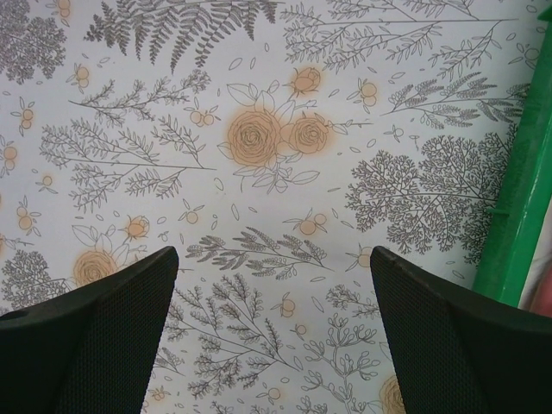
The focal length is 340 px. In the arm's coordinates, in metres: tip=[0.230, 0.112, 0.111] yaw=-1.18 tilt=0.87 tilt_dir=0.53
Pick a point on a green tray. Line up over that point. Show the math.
Green tray: pixel (526, 191)
Going straight down, the gripper lands at: (298, 235)
Offset right in the picture ≈ 0.123 m
Offset up in the picture ≈ 0.028 m
Picture right, in the arm's axes = (cos(yaw), sin(yaw)) = (cos(-1.18), sin(-1.18)) = (0.381, -0.925)
Picture up, in the arm's axes = (-sin(yaw), cos(yaw)) = (0.925, 0.381)
Move = offset right × picture right + offset up × picture up = 0.123 × (0.381, -0.925) + 0.028 × (0.925, 0.381) = (0.073, -0.103) m
New position = tip + move = (0.230, 0.112) + (0.073, -0.103) = (0.303, 0.009) m
Distance to move = √(0.073² + (-0.103)²) = 0.126 m
Lined up to begin with (within 0.02 m)? 0.126 ≥ 0.02, so no
